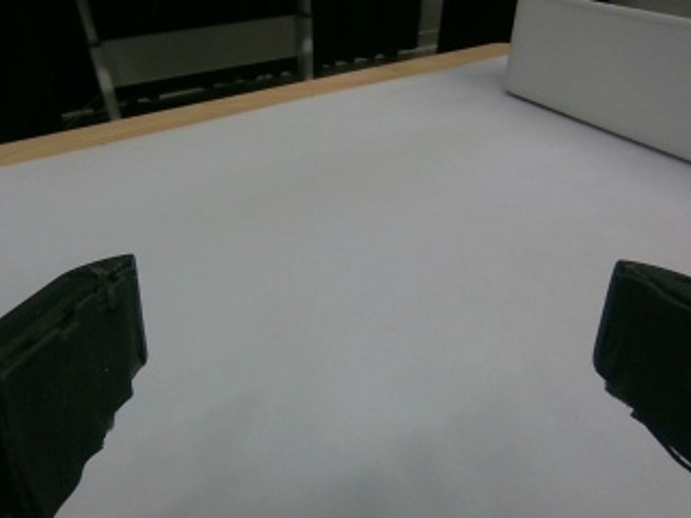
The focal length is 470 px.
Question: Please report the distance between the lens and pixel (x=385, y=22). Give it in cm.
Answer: around 239.9 centimetres

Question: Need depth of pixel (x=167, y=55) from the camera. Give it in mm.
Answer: around 1562 millimetres

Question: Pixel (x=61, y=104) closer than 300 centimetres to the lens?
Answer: yes

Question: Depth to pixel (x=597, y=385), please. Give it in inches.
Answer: around 8.1 inches

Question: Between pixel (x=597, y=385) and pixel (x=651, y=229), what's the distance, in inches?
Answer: around 5.7 inches

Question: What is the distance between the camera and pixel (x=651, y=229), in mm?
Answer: around 300 millimetres

